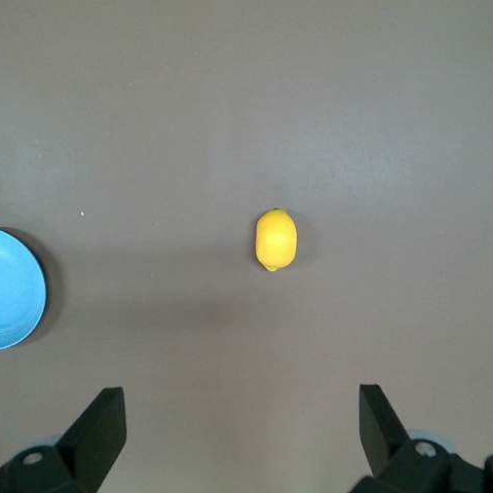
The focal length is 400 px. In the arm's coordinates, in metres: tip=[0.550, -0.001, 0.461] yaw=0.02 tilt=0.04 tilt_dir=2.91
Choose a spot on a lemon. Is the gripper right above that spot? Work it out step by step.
Lemon: at (276, 241)
Spot straight below the gripper: (268, 259)
Offset right in the picture ≈ 0.013 m
Offset up in the picture ≈ 0.026 m
Picture right, in the arm's axes = (cos(yaw), sin(yaw)) = (cos(0.02), sin(0.02)) = (1.000, 0.020)
Picture up, in the arm's axes = (-sin(yaw), cos(yaw)) = (-0.020, 1.000)
Move = offset right × picture right + offset up × picture up = 0.013 × (1.000, 0.020) + 0.026 × (-0.020, 1.000) = (0.012, 0.026) m
New position = tip + move = (0.550, -0.001) + (0.012, 0.026) = (0.562, 0.025) m
Length of the move = √(0.012² + 0.026²) = 0.029 m
Lined up (within 0.02 m)? 0.029 ≥ 0.02, so no
